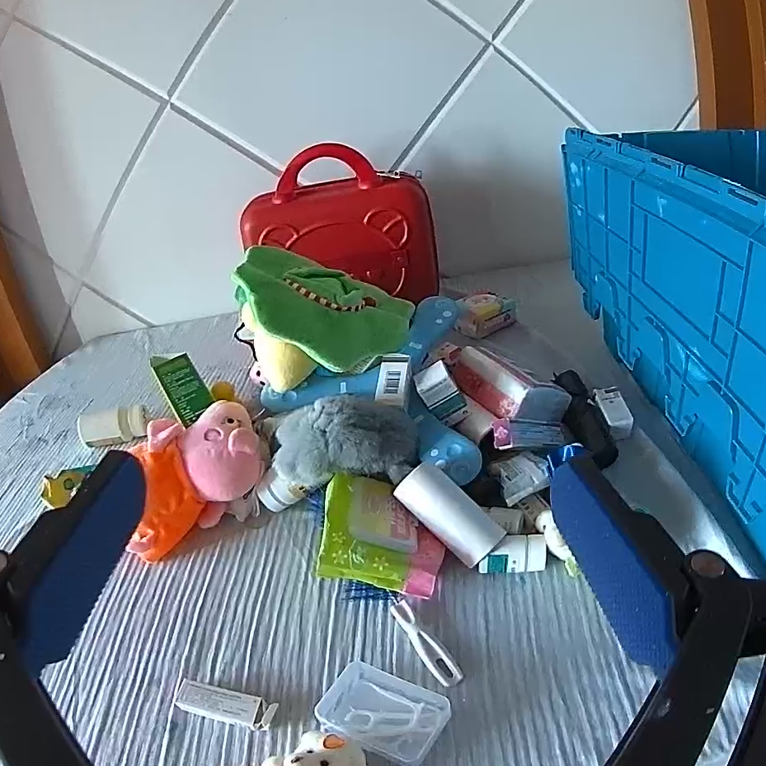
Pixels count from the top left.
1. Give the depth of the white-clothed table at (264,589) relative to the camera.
around 16.7 in
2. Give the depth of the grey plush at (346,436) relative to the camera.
around 17.6 in
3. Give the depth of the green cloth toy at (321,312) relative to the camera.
around 21.5 in
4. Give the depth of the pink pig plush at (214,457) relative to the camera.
around 19.0 in
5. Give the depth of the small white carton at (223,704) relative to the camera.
around 11.8 in
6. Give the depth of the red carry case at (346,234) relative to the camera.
around 29.4 in
